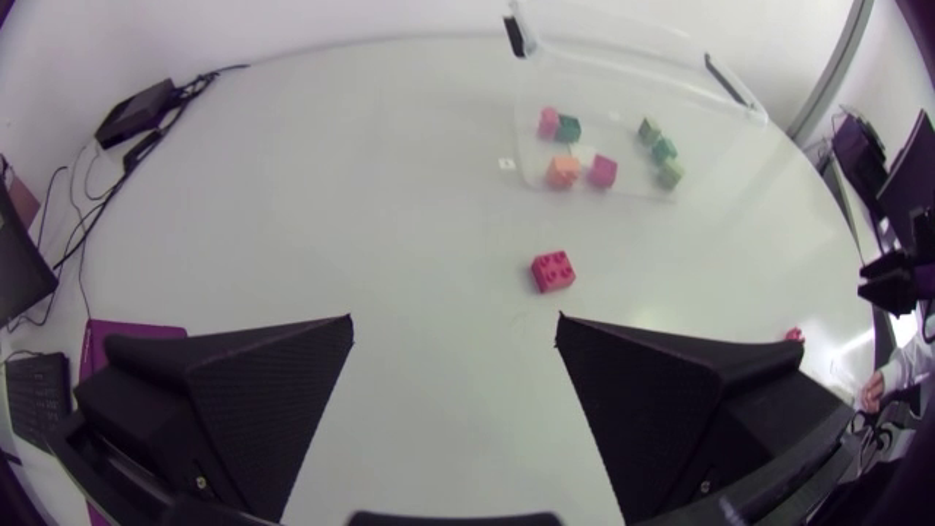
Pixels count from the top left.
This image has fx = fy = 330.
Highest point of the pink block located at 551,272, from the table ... 0.02m
